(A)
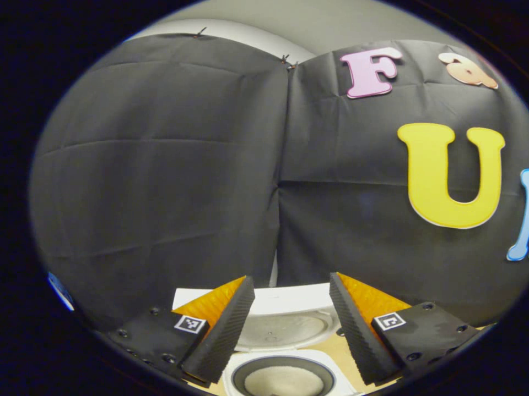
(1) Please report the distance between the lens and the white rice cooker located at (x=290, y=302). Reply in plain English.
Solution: Depth: 17.3 cm.
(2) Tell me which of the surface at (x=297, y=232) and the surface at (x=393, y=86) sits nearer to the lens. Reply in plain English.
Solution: It's the surface at (x=393, y=86).
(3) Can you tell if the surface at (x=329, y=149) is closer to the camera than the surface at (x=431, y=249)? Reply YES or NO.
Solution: NO.
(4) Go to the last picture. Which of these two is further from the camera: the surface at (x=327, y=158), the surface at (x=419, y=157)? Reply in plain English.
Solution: The surface at (x=327, y=158) is further away.
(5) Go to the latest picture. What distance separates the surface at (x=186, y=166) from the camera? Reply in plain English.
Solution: Its depth is about 60.3 cm.
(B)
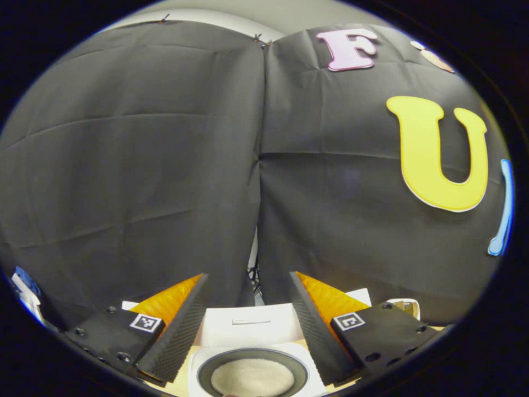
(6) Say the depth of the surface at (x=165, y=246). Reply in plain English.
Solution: About 54.7 cm from the camera.
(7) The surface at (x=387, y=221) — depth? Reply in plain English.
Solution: Depth: 41.3 cm.
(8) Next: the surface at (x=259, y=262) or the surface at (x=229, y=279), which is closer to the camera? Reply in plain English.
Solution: I'd say the surface at (x=229, y=279).
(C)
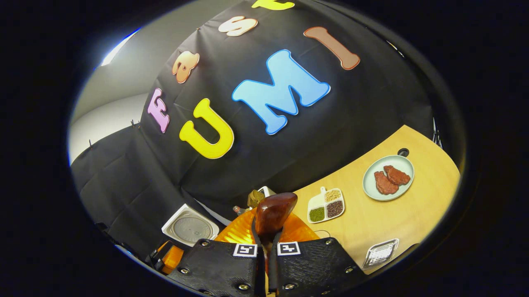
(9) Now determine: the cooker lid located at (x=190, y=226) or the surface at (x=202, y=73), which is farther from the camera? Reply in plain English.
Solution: The surface at (x=202, y=73) is further away.
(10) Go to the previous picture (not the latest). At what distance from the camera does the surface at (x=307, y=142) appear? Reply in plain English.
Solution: 57.7 cm or so.
